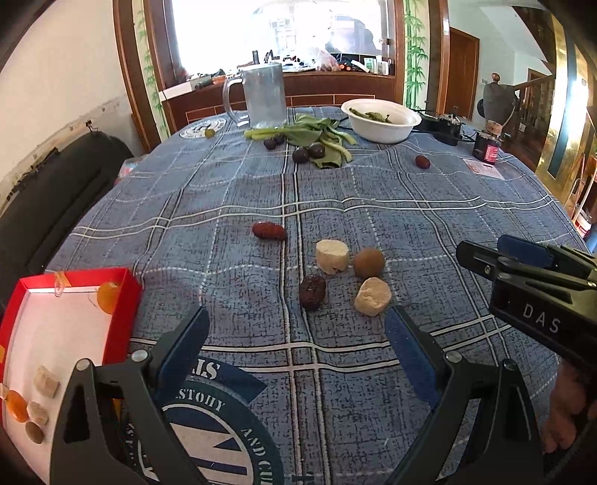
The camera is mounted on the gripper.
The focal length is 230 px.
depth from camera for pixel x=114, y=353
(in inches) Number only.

4.5

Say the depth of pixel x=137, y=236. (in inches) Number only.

9.0

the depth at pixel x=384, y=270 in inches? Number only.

6.9

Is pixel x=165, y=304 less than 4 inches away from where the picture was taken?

no

